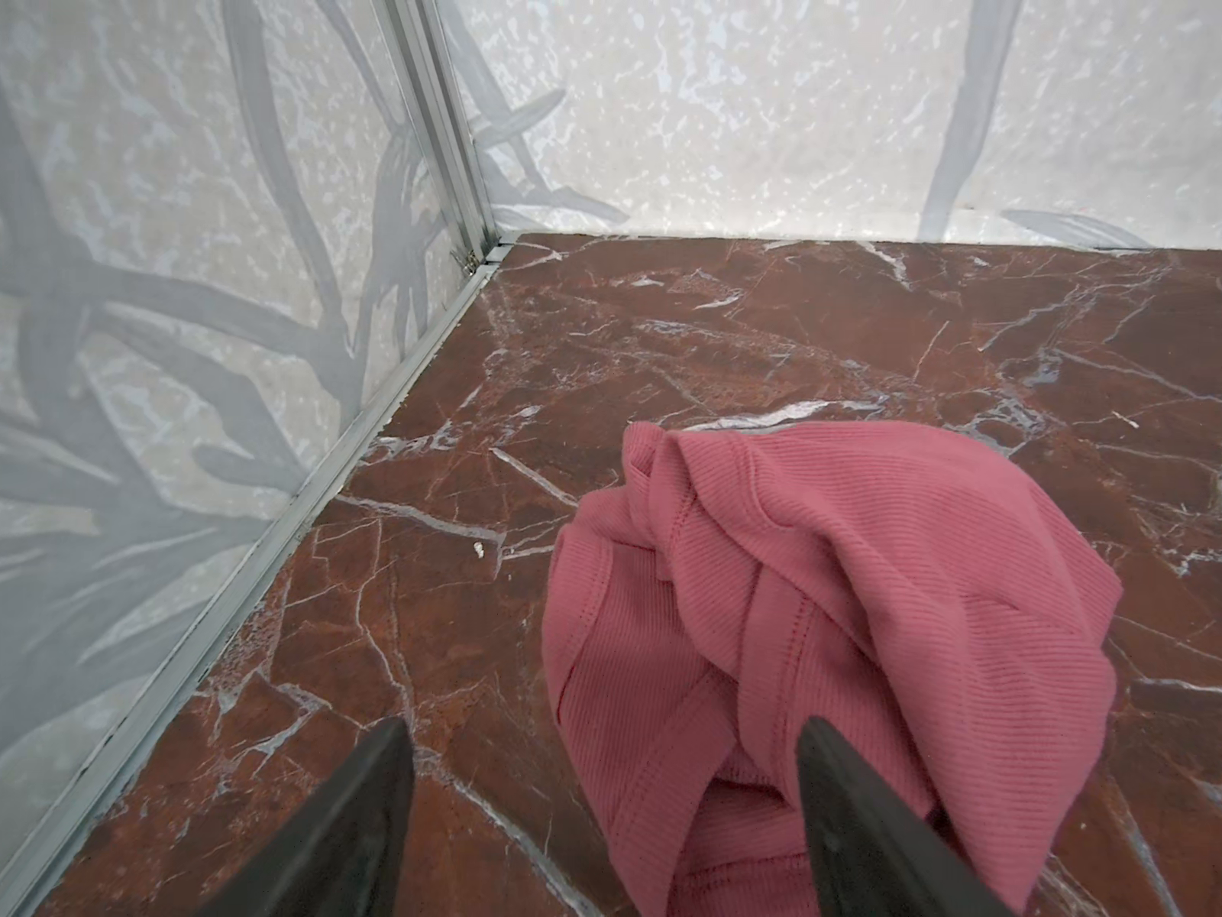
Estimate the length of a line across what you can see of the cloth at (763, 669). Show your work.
Physical size ≈ 16.2 cm
Edge pixels: (546, 671), (1110, 667)
Size in pixels = √((1110 − 546)² + (671 − 667)²) = 564 px
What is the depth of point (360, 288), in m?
0.393
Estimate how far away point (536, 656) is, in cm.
21.6
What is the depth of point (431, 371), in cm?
34.7
